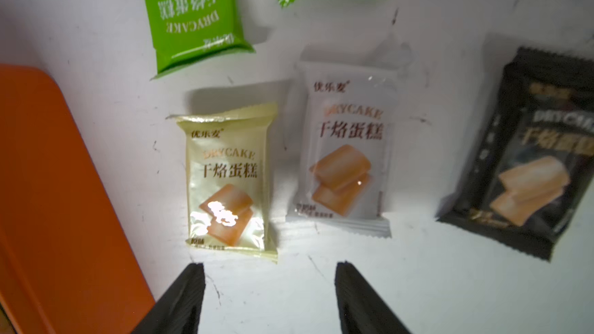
(1) Looking at this photo, what's the depth of the paler packet at pixel 227,167?
Solution: 119 mm
(2) The black cookie packet at pixel 531,172, left of the hand or right of it?
Solution: Right
(3) To center the gripper's aim on the black cookie packet at pixel 531,172, which vertical direction in the camera picture?
Solution: Up
(4) Looking at the image, is the paler packet at pixel 227,167 situated on the gripper's left or right?
Solution: Left
(5) Teleop question: on the wrist feed, do I drive up or down to aim at the paler packet at pixel 227,167?
Solution: Up
